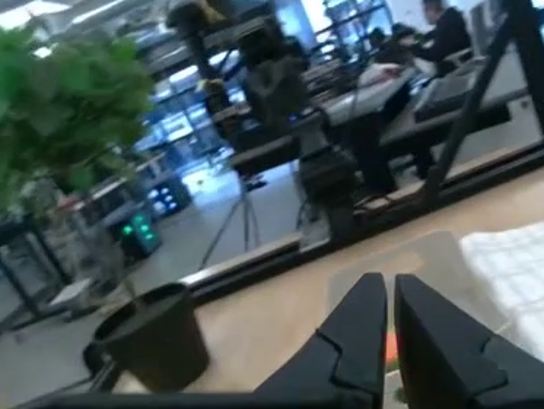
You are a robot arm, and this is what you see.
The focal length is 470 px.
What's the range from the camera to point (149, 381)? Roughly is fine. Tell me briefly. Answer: About 57 cm from the camera.
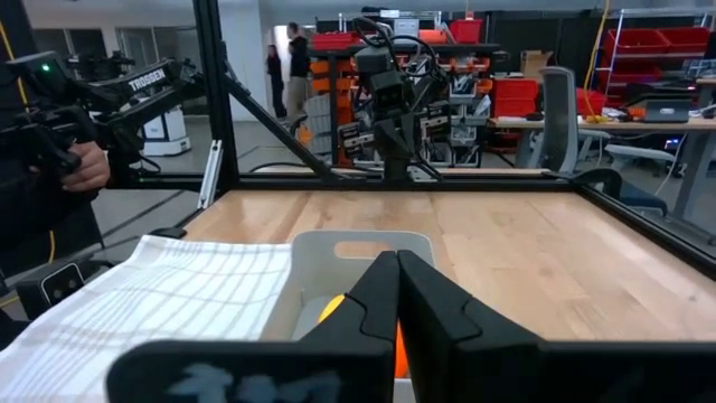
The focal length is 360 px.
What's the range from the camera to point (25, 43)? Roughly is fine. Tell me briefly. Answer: About 192 cm from the camera.
